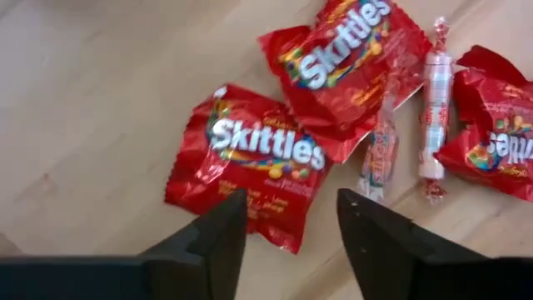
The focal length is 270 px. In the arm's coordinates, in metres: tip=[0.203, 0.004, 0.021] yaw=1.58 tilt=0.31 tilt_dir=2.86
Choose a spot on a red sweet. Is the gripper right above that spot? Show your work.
Red sweet: pixel (487, 155)
Going straight down, the gripper lands at: (287, 191)
Gap right in the image ~ 0.095 m
Gap up in the image ~ 0.017 m
Image right, in the arm's axes = (cos(yaw), sin(yaw)) = (cos(1.58), sin(1.58)) = (-0.009, 1.000)
Image up, in the arm's axes = (-sin(yaw), cos(yaw)) = (-1.000, -0.009)
Move = gap right * image right + gap up * image up = 0.095 * (-0.009, 1.000) + 0.017 * (-1.000, -0.009) = (-0.018, 0.095) m
Goal = tip + move = (0.203, 0.004) + (-0.018, 0.095) = (0.185, 0.099) m
Length of the move = sqrt((-0.018)**2 + 0.095**2) = 0.097 m
Lined up (within 0.02 m)? 0.097 >= 0.02, so no
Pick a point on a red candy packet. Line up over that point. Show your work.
Red candy packet: pixel (248, 150)
Going straight down, the gripper lands at: (287, 191)
Gap right in the image ~ -0.018 m
Gap up in the image ~ 0.019 m
Image right, in the arm's axes = (cos(yaw), sin(yaw)) = (cos(1.58), sin(1.58)) = (-0.009, 1.000)
Image up, in the arm's axes = (-sin(yaw), cos(yaw)) = (-1.000, -0.009)
Move = gap right * image right + gap up * image up = -0.018 * (-0.009, 1.000) + 0.019 * (-1.000, -0.009) = (-0.019, -0.018) m
Goal = tip + move = (0.203, 0.004) + (-0.019, -0.018) = (0.184, -0.014) m
Length of the move = sqrt((-0.019)**2 + (-0.018)**2) = 0.026 m
Lined up before the move (within 0.02 m)? 0.026 >= 0.02, so no
